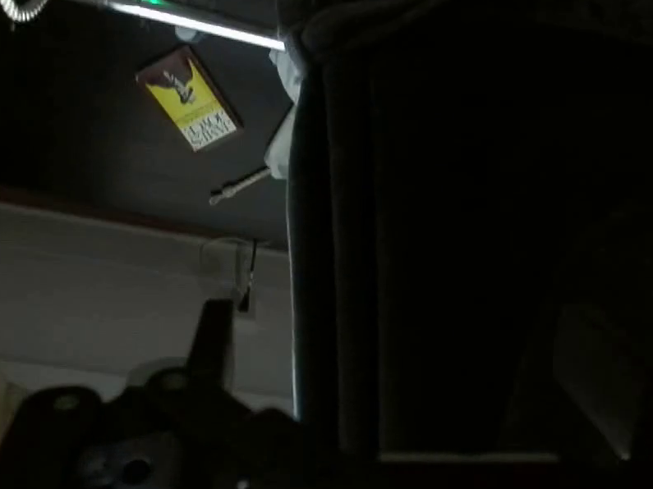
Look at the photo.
Question: Guess how far the book at [188, 98] is from the lens. No need to be exact. Spell it out.
Answer: one hundred seven centimetres

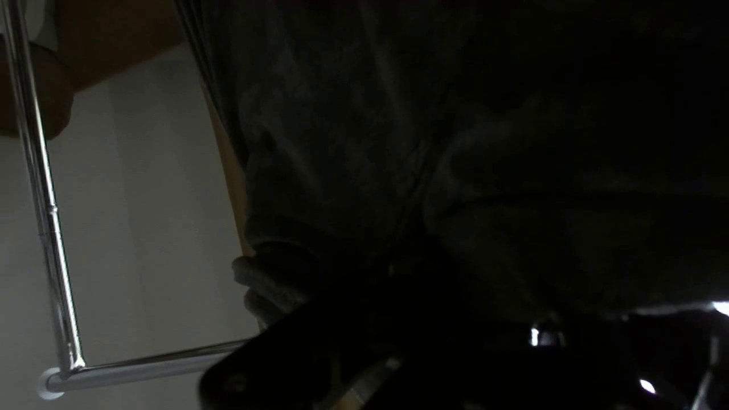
Question: Guess how far the pale grey wall at [142, 198] is from the lens. No need to be exact. Spell it out.
Answer: one hundred ninety-nine centimetres

